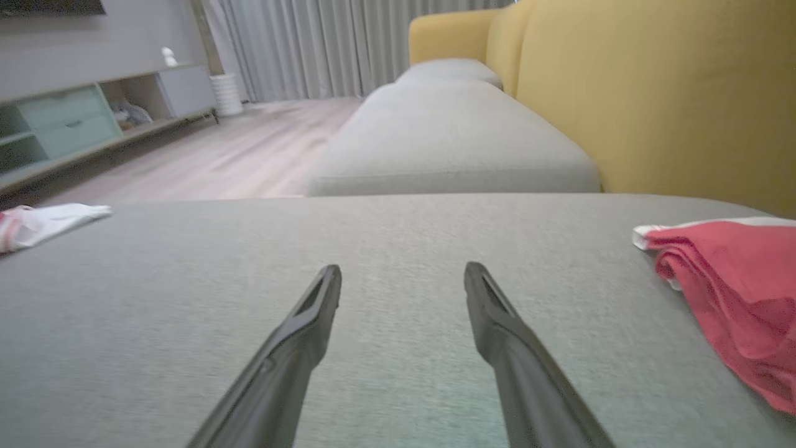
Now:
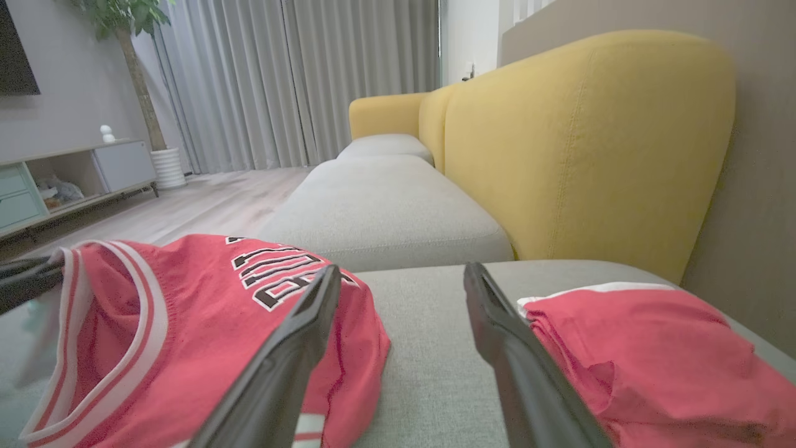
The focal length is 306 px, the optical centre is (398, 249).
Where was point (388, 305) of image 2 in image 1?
[471, 225]
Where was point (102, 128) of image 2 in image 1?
[163, 51]
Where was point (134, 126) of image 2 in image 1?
[193, 50]
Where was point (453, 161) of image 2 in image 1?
[528, 88]
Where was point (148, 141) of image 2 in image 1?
[207, 65]
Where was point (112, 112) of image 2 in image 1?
[172, 34]
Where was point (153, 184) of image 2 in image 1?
[213, 111]
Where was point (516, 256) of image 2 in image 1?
[602, 194]
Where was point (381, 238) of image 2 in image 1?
[451, 163]
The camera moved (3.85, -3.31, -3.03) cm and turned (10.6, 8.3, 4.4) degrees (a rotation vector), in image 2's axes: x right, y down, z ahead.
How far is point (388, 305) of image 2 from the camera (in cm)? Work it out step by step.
In image 1: (471, 225)
Lens distortion: small
With the camera's turn undone = (471, 225) rotated by (-10.6, -8.3, -4.4) degrees = (426, 278)
Parallax in x = 426 - 388 = 38 px
Pixels from centre = 426 - 398 = 28 px
Depth = (focal length * move right - pixels from centre * move ahead) / parallax = (306 * 3.85 - 28 * (-3.03)) / 38 = (1178.1 - (-84.84)) / 38 = 1262.94 / 38 = 33.2 cm
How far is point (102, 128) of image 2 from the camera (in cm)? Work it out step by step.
In image 1: (163, 51)
Lens distortion: too large to triangulate
Estimated depth ~ 230.8 cm
